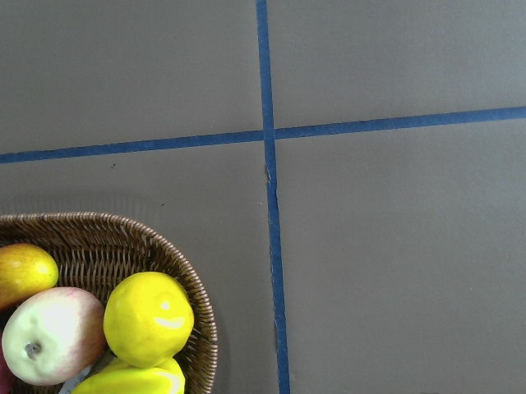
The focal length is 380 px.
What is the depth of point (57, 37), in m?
0.392
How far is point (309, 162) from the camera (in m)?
0.357
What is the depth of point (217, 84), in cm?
36.9
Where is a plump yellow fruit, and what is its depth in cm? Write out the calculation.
Pixel: (28, 268)
Edge pixels: (29, 244), (29, 296)
Span in the image = 296 - 244 = 52 px
Actual span ≈ 4.7 cm
Distance = focal length × actual span / span in the image = 380 × 4.7 / 52 = 34.3 cm
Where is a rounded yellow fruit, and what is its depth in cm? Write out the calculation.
Pixel: (149, 316)
Edge pixels: (126, 277), (167, 358)
Span in the image = √((167 - 126)² + (358 - 277)²) = 91 px
Actual span ≈ 7.4 cm
Distance = focal length × actual span / span in the image = 380 × 7.4 / 91 = 30.9 cm
